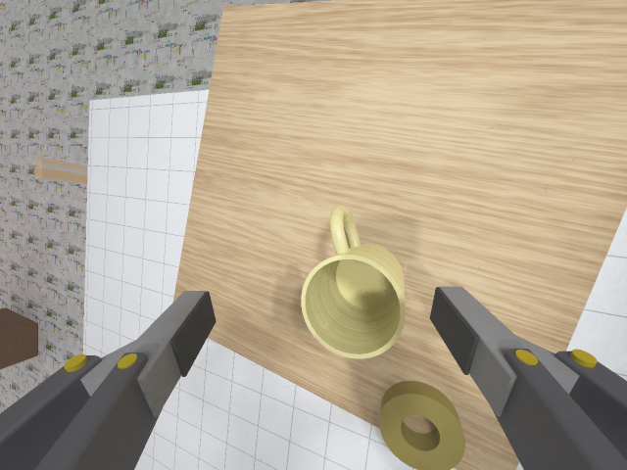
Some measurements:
Which direction, left or right, aligns the end effector with pixel [262, 288]?
=> Left
Determine whether pixel [214, 353] is positioned to the right of the gripper in the frame. Return a boolean.
=> False
How far ahead of the fingertips, along the approach axis, is the roll of tape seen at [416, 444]? I need it in centimetres.
=> About 4.5 cm
Project the fingertip-to-mug vector onto the approach axis: how long is it? I need it in centimetres.
=> About 11.5 cm
I need the approach-axis distance from the fingertips to pixel [260, 281]. I need it in centimetres.
=> About 15.5 cm
How far apart sideways are the gripper tips and the mug, and in what direction? I need it in centimetres.
=> Right: 3.7 cm
What's the remaining forward stroke to pixel [214, 353]? I need it in centimetres.
=> About 14.3 cm
